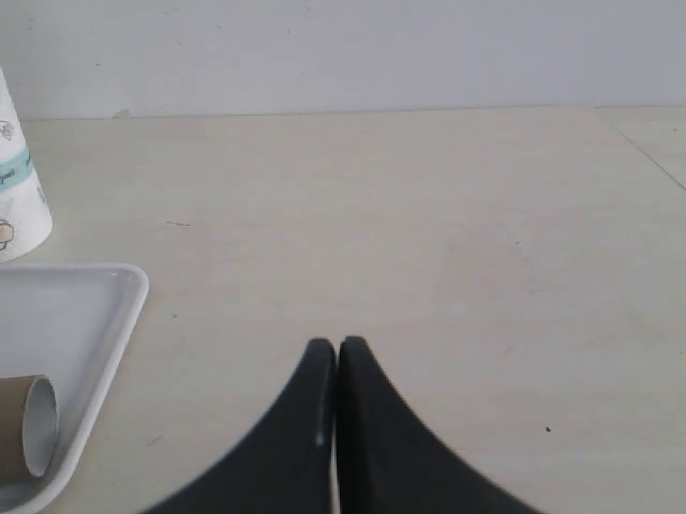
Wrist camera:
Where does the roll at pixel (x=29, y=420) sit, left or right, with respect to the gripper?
left
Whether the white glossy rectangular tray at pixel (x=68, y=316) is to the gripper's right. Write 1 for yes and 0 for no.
0
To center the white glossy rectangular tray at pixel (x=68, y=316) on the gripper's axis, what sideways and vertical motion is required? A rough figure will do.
left 0.18 metres and down 0.11 metres
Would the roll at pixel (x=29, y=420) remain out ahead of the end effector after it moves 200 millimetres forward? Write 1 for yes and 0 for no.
0
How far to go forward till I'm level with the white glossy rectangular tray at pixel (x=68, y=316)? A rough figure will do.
0.22 metres
